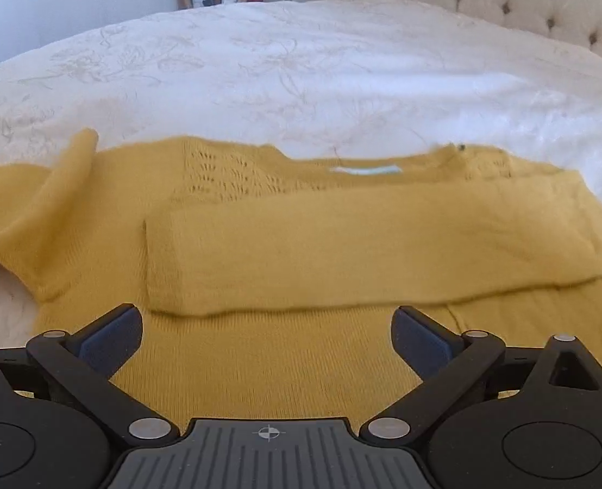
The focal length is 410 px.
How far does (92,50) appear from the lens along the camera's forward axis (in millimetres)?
477

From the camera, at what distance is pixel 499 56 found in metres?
0.684

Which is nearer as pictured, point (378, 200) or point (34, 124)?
point (378, 200)

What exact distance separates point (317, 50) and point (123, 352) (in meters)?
0.540

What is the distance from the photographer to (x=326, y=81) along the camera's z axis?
44.0cm

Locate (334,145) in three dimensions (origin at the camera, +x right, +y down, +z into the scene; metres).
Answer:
(0.029, -0.083, 0.334)

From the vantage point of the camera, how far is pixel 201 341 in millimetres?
172

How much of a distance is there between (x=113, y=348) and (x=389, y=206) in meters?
0.203

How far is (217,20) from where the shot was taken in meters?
0.632

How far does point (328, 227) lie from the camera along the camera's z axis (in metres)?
0.242

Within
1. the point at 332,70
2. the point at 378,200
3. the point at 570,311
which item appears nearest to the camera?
the point at 570,311

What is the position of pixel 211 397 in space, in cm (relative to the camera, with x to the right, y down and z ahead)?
(-3.5, 6.2, 15.1)

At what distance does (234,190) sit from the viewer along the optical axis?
260mm

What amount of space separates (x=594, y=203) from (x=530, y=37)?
0.803 metres

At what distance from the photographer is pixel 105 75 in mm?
418

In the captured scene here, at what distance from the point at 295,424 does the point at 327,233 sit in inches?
6.97

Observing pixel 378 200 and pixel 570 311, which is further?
pixel 378 200

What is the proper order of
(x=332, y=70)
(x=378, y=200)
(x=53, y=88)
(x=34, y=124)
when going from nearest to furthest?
(x=378, y=200)
(x=34, y=124)
(x=53, y=88)
(x=332, y=70)

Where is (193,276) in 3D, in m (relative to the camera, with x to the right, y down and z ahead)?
(-0.054, 0.016, 0.198)

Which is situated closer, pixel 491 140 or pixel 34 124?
pixel 34 124

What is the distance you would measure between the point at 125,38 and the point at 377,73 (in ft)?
1.246

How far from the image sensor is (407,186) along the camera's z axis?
0.937ft

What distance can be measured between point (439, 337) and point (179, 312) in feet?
0.399
